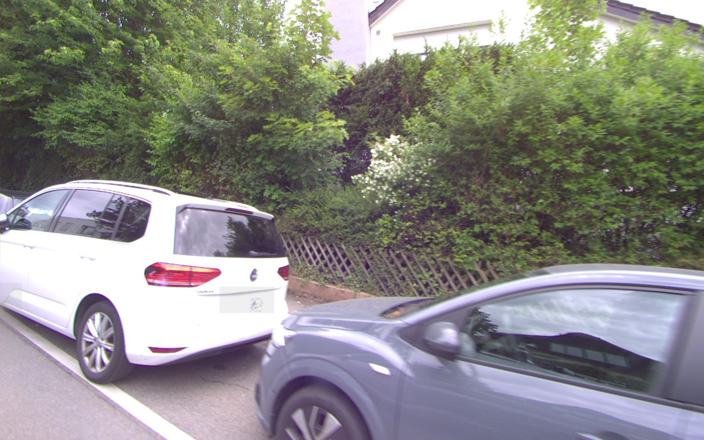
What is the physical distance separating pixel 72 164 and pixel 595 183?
49.0 feet

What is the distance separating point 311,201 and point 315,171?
3.75 feet

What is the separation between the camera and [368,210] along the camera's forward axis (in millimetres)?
6426

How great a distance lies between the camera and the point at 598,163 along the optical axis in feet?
14.5

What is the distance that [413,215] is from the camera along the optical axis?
5787 millimetres

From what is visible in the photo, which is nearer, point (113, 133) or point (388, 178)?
point (388, 178)

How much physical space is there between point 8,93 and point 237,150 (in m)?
9.46

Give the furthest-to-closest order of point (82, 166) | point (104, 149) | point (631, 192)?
point (82, 166) → point (104, 149) → point (631, 192)

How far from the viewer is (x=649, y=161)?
4073mm

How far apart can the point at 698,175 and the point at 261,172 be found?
6546mm

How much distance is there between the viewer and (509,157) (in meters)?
4.94

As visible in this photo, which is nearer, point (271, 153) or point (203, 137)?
point (271, 153)

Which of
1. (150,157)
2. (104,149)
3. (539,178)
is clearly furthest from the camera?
(104,149)

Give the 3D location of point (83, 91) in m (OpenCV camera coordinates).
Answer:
(-7.61, -3.76, 10.21)

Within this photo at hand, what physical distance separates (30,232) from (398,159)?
5138 mm

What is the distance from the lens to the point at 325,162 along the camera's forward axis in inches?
276

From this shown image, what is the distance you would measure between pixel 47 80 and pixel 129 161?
4.08 meters

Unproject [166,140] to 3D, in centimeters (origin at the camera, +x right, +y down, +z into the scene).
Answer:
(-426, -195, 825)

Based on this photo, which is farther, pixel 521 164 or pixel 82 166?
pixel 82 166

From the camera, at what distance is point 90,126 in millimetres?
10326

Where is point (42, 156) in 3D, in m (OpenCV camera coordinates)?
(-11.08, -2.51, 12.89)

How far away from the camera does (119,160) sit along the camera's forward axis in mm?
10220

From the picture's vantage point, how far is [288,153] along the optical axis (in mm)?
6925
